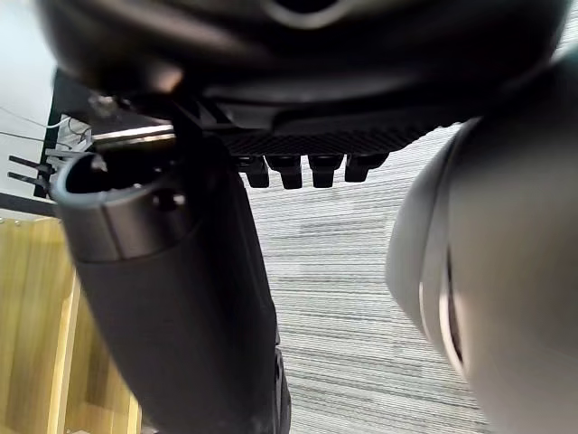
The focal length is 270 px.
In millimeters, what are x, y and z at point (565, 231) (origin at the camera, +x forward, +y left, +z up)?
(66, -67, -3)

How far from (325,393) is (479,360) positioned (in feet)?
1.809

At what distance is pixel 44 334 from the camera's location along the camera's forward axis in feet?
1.649

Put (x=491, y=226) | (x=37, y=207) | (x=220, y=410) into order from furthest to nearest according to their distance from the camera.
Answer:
(x=37, y=207)
(x=491, y=226)
(x=220, y=410)

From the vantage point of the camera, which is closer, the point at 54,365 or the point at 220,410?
the point at 220,410

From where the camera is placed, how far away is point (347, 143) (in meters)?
0.069

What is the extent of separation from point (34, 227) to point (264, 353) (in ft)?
2.069

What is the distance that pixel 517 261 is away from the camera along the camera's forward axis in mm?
77

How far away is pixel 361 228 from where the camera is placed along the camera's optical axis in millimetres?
590

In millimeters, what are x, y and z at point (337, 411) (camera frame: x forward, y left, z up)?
(540, -82, -382)

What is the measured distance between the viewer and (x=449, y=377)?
18.68 inches

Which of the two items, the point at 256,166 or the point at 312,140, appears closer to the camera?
the point at 312,140

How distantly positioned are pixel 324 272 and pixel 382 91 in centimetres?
57.7

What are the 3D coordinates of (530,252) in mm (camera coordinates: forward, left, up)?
(74, -64, -9)

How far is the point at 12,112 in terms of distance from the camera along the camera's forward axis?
1050mm

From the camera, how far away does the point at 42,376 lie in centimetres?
49.0

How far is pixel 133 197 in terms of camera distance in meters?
0.043

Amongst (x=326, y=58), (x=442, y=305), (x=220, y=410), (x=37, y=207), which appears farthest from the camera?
(x=37, y=207)

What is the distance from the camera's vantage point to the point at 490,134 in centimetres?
7.0

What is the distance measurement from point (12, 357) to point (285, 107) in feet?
2.264

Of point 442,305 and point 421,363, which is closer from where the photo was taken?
point 442,305

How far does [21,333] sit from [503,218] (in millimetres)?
706

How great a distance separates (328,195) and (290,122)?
23.19 inches
